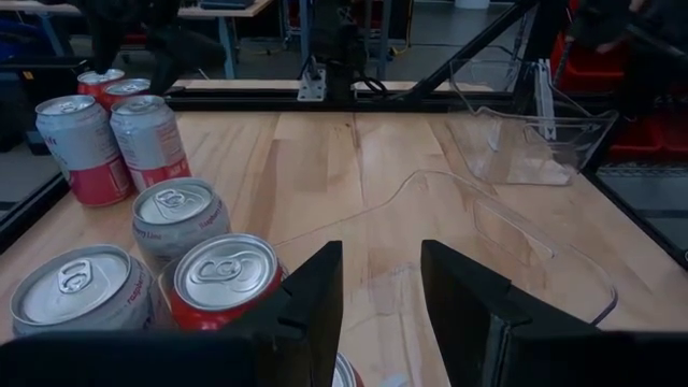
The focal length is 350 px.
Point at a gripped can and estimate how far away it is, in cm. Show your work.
Pixel: (72, 127)
Edge pixels: (59, 98), (112, 202)
Size in pixels = √((112 - 59)² + (202 - 98)²) = 117 px
Physical size ≈ 12.8 cm
Depth = focal length · physical size / size in pixels = 350 · 12.8 / 117 = 38.3 cm
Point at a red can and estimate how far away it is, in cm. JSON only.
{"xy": [230, 273], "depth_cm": 18.8}
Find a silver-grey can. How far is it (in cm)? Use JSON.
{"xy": [180, 209], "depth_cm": 24.7}
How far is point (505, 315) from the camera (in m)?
0.061
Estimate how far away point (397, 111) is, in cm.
69.0
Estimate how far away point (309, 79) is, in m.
0.702
